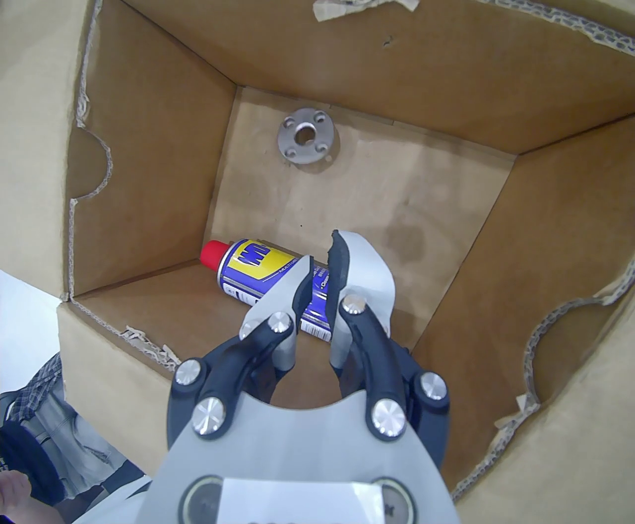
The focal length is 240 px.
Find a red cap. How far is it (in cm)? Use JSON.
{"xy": [215, 250], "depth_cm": 25.9}
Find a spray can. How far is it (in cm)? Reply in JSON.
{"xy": [248, 268], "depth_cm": 22.9}
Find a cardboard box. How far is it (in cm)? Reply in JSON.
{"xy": [142, 115], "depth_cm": 17.7}
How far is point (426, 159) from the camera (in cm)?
21.5
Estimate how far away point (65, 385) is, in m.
0.203
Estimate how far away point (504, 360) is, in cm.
12.3
